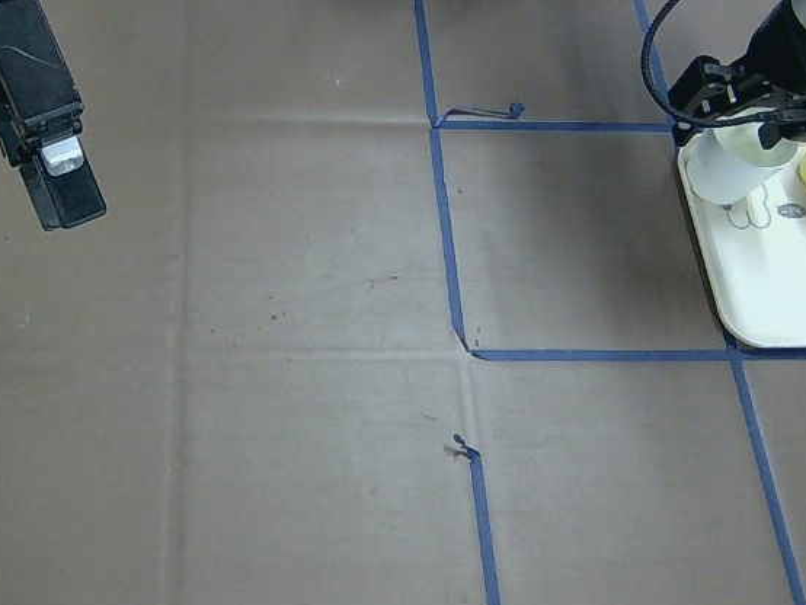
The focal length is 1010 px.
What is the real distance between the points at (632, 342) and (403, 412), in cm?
21.4
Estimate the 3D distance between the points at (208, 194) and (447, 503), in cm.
34.2
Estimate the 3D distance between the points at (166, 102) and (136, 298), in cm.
21.3
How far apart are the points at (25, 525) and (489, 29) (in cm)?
65.3
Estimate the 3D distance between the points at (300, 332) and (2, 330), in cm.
25.4
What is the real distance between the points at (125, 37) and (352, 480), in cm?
48.6
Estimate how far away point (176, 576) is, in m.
0.765
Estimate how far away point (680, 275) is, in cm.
90.9
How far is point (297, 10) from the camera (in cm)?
104.3
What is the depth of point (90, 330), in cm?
86.1
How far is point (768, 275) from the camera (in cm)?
91.0
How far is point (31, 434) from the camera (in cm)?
81.3
